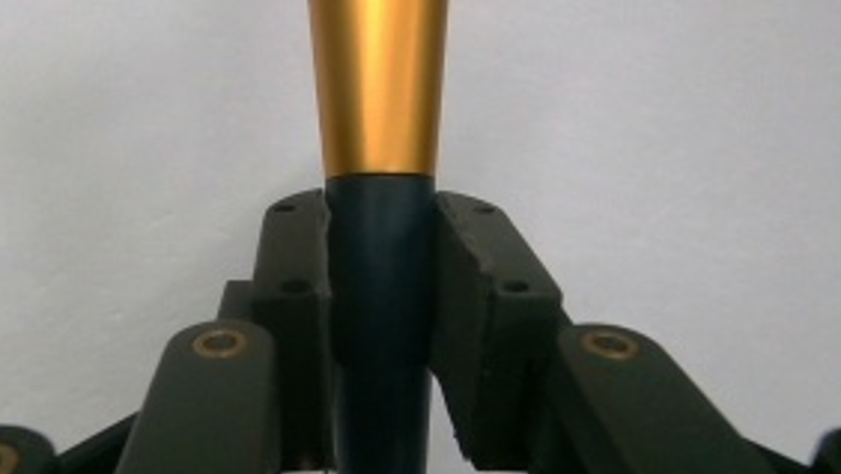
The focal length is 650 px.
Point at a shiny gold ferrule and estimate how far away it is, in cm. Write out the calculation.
Position in the image: (377, 55)
Edge pixels: (314, 65), (442, 65)
Apparent span = 442 − 314 = 128 px
Real span ≈ 1.8 cm
Distance = focal length × real span / apparent span = 650 × 1.8 / 128 = 9.1 cm
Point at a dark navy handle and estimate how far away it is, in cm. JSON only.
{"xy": [383, 445], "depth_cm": 9.7}
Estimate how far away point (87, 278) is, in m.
0.17
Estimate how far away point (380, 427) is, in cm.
9.6
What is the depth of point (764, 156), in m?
0.20
